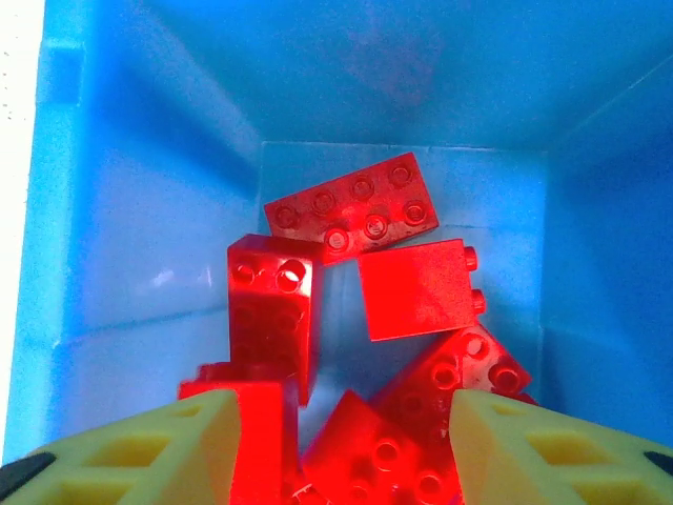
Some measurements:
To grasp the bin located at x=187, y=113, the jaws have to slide left.
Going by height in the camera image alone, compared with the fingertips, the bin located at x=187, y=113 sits higher.
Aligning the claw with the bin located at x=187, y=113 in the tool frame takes 45 millimetres to the left and 57 millimetres up.
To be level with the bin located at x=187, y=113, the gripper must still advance 56 millimetres.
